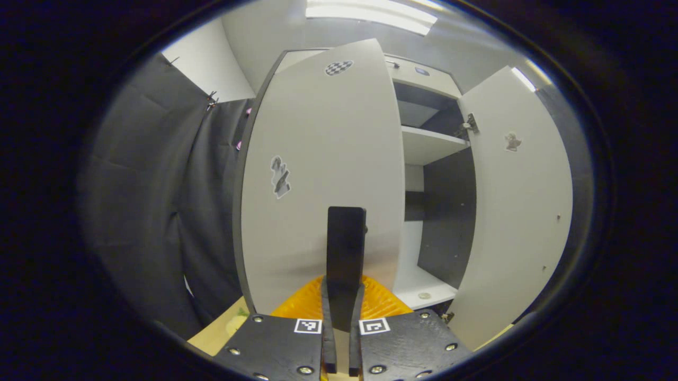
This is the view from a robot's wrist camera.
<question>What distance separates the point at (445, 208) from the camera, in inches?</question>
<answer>17.5in</answer>
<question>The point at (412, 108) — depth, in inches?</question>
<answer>17.5in</answer>
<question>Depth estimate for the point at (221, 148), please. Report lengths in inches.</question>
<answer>30.0in</answer>
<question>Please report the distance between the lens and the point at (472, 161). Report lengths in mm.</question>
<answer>322mm</answer>
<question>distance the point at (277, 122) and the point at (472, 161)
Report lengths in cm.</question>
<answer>45.3cm</answer>
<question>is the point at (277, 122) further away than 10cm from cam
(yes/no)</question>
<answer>yes</answer>
